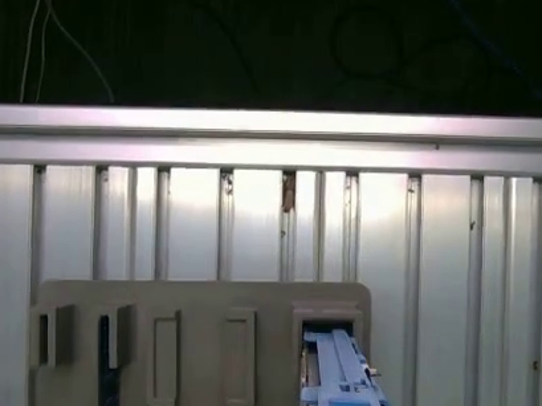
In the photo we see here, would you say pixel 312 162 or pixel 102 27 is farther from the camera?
pixel 102 27

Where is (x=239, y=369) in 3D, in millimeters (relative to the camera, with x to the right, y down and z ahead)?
(-19, 100, 311)

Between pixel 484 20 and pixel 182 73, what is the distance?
0.675 m

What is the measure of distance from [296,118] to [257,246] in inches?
3.31

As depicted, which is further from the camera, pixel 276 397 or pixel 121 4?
pixel 121 4

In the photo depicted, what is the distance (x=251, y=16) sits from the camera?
120.7 centimetres

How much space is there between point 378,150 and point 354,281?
85 millimetres

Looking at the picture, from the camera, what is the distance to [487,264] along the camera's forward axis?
32.2 cm

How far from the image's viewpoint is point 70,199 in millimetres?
345

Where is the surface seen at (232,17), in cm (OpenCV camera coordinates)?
(-8.2, -40.6, 121.1)

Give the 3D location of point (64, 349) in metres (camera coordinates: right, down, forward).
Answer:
(-0.124, 0.088, 0.317)

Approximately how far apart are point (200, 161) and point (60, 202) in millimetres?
93

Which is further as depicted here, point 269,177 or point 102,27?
point 102,27

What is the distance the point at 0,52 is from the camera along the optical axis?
1260 mm

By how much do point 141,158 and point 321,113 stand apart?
0.386ft

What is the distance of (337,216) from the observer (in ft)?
1.091

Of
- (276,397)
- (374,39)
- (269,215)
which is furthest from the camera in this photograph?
(374,39)

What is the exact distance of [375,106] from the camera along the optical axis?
1164 mm

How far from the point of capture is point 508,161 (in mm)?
327

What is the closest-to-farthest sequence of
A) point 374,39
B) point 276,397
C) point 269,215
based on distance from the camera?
point 276,397 → point 269,215 → point 374,39

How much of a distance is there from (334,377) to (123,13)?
4.003ft

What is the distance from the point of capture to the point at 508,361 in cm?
31.5

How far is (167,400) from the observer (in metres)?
0.310
